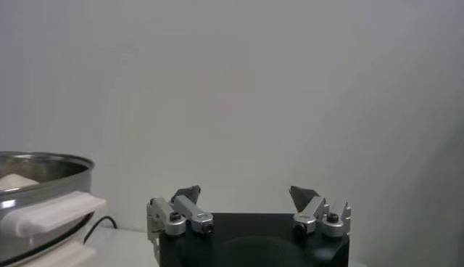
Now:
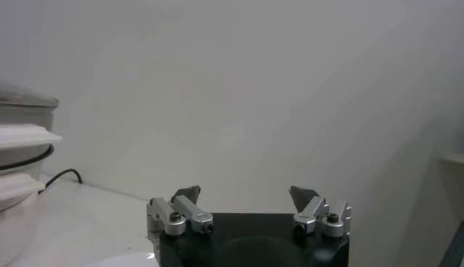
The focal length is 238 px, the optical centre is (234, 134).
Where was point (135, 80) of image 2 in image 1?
[156, 119]
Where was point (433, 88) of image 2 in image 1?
[462, 84]
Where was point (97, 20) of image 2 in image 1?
[113, 68]
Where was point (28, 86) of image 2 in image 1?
[56, 139]
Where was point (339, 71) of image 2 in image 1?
[359, 81]
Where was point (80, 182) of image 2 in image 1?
[115, 227]
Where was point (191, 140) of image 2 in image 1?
[219, 171]
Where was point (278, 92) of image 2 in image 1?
[299, 111]
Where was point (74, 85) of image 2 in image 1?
[98, 133]
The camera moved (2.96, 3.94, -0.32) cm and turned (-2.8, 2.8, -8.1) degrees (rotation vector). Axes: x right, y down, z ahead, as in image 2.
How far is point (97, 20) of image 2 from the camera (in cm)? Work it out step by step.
Match in image 1: (113, 68)
Lens distortion: small
With the camera's turn undone = (113, 68) rotated by (2.8, -2.8, 8.1) degrees = (108, 35)
Shift in y = 35 - 20 = 15 px
Pixels from centre = 35 - 134 = -99 px
Depth = (focal length * move down - pixels from centre * move ahead) / shift = (238 * 3.94 - (-99) * (-0.32)) / 15 = (937.72 - 31.68) / 15 = 906.04 / 15 = 60.4 cm
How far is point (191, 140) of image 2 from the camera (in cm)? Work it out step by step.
Match in image 1: (219, 171)
Lens distortion: small
With the camera's turn undone = (219, 171) rotated by (2.8, -2.8, 8.1) degrees = (203, 156)
Shift in y = 156 - 140 = 16 px
Pixels from centre = 156 - 134 = 22 px
Depth = (focal length * move down - pixels from centre * move ahead) / shift = (238 * 3.94 - 22 * (-0.32)) / 16 = (937.72 - (-7.04)) / 16 = 944.76 / 16 = 59.0 cm
